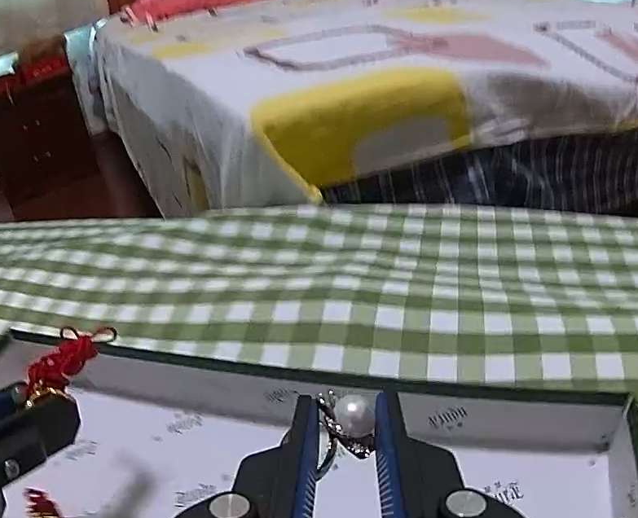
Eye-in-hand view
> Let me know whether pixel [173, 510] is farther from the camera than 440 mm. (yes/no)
No
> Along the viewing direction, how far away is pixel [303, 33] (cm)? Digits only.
72.3
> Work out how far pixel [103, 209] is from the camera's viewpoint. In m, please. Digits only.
1.683
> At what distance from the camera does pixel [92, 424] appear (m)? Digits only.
0.234
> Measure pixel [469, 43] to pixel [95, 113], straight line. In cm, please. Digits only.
193.6
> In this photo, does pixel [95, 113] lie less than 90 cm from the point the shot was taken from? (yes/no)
No
